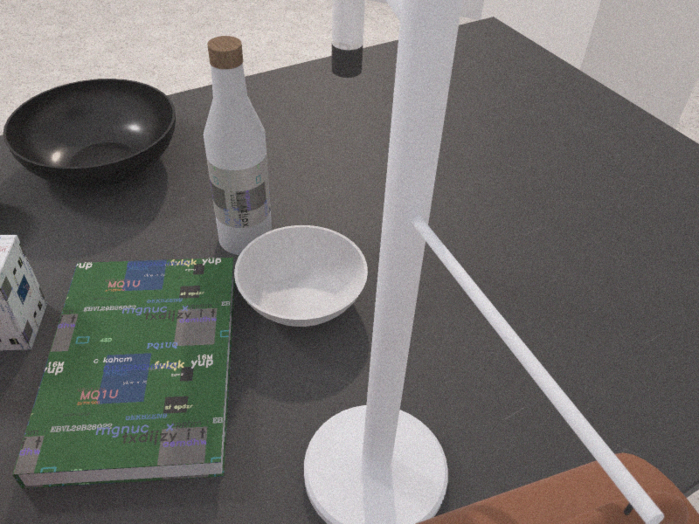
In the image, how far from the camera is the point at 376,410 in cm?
45.2

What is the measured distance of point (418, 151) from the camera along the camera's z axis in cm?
29.9

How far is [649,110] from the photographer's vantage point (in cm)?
182.1

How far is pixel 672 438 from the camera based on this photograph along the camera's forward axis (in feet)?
1.866

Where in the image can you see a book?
[134, 376]

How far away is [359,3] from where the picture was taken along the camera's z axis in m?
0.356

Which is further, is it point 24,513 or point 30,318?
point 30,318

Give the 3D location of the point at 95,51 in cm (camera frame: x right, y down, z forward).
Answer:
(-101.7, -84.5, 261.2)

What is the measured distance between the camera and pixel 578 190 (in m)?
0.817

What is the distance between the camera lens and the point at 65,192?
78.3 centimetres

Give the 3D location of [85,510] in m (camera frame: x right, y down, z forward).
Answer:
(-0.206, 0.194, 0.508)

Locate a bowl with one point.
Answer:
[91, 132]

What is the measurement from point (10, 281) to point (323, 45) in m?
2.325

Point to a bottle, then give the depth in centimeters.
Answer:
(235, 151), 62.0 centimeters

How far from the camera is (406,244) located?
340 mm

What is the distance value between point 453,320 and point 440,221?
0.502 feet

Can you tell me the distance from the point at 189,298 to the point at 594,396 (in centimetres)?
39.3

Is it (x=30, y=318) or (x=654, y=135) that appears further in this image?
(x=654, y=135)

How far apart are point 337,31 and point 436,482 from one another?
1.146ft

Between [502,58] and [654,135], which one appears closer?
[654,135]
